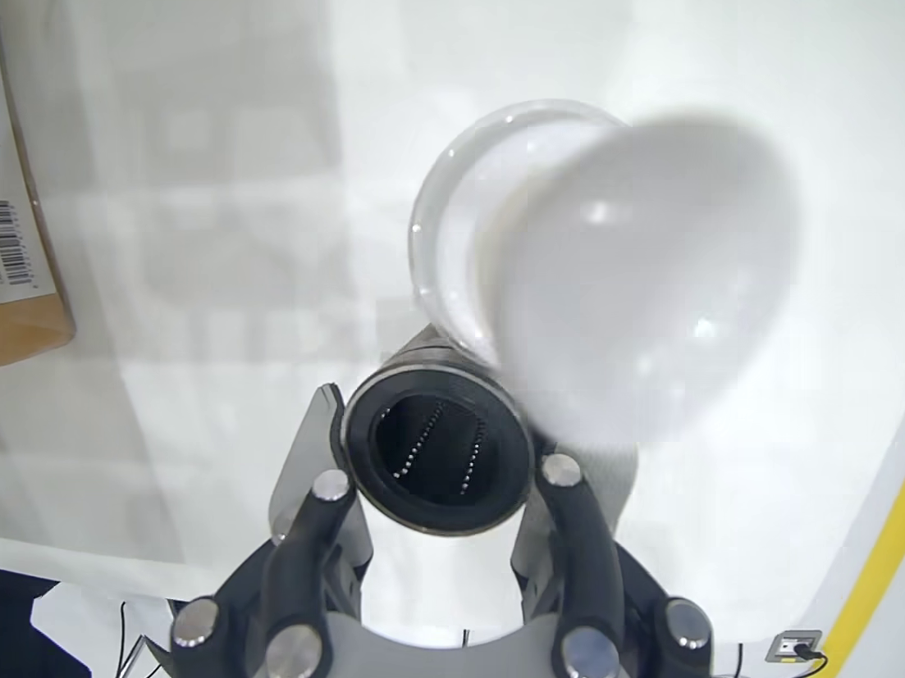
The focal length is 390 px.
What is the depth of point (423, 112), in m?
0.130
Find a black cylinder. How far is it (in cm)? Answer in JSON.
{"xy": [409, 494], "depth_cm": 10.5}
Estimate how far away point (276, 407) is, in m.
0.180
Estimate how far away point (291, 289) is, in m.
0.158
